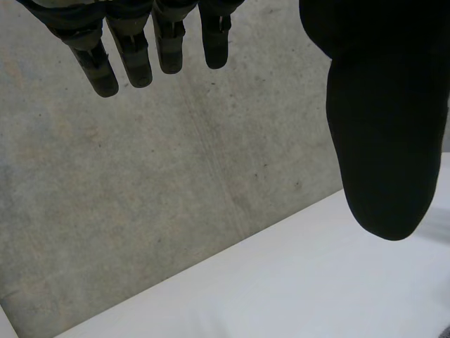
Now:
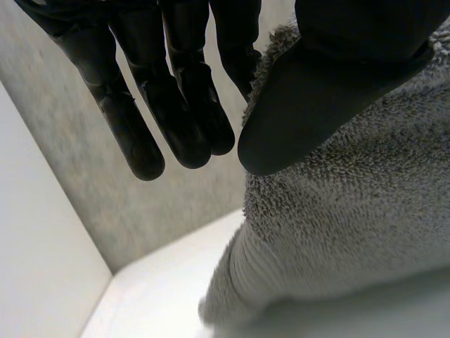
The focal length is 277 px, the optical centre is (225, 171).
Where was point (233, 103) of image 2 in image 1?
[181, 163]
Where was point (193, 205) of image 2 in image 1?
[131, 269]
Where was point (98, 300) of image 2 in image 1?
out of view
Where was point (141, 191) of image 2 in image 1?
[73, 254]
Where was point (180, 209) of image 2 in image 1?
[117, 273]
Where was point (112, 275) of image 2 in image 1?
out of view
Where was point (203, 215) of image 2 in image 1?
[142, 279]
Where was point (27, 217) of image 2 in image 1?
out of view
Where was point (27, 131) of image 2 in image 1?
out of view
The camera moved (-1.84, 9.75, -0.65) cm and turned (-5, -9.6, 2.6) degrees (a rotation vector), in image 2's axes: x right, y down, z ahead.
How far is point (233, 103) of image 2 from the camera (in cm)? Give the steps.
In image 1: (181, 163)
Lens distortion: small
Corrected for the turn = (181, 163) rotated by (5, 9.6, -2.6) degrees = (227, 140)
Parallax in y = 140 - 103 = 37 px
Pixels from centre = 140 - 171 = -31 px
Depth = (focal length * move down - pixels from centre * move ahead) / parallax = (277 * 9.75 - (-31) * (-0.65)) / 37 = (2700.75 - 20.15) / 37 = 2680.6 / 37 = 72.4 cm
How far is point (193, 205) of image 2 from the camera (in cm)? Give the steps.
In image 1: (131, 269)
Lens distortion: small
Corrected for the turn = (131, 269) rotated by (5, 9.6, -2.6) degrees = (186, 242)
Parallax in y = 242 - 205 = 37 px
Pixels from centre = 242 - 171 = 71 px
Depth = (focal length * move down - pixels from centre * move ahead) / parallax = (277 * 9.75 - 71 * (-0.65)) / 37 = (2700.75 - (-46.15)) / 37 = 2746.9 / 37 = 74.2 cm
